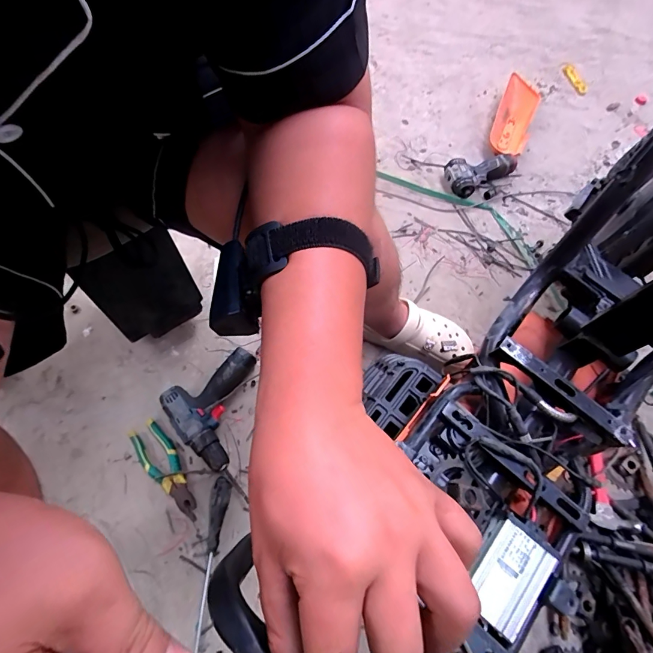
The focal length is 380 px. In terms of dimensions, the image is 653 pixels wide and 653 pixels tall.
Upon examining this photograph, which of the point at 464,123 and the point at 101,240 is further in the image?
the point at 464,123

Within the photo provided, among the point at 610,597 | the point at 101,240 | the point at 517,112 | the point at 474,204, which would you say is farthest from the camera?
the point at 517,112

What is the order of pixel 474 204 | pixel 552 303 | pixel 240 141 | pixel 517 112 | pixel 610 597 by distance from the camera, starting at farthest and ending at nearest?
pixel 517 112 > pixel 474 204 > pixel 552 303 > pixel 610 597 > pixel 240 141

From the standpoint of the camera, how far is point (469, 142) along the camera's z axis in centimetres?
110.0

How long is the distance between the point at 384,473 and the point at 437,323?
0.64m

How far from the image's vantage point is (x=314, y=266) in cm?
23.5

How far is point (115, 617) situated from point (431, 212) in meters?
1.00

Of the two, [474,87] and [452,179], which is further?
[474,87]

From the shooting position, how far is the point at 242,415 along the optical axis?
2.456 feet

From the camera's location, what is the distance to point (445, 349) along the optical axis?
76.1 centimetres

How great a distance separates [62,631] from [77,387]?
764 mm

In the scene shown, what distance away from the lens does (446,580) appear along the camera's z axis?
16.0cm

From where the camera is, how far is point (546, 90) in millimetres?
1175

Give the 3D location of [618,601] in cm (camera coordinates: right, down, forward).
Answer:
(47.6, 44.8, 62.5)

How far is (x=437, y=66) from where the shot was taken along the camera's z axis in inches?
49.30

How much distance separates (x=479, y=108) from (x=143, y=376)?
3.949ft

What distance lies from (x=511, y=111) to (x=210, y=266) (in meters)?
0.97

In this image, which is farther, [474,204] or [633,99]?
[633,99]

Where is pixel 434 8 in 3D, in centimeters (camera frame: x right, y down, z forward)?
(39.6, -116.5, 140.2)

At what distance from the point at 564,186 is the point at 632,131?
0.29 m

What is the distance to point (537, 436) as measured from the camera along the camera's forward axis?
19.72 inches

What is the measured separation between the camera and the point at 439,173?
1.04 meters

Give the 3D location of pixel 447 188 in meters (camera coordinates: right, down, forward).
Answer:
(0.322, -0.368, 1.020)
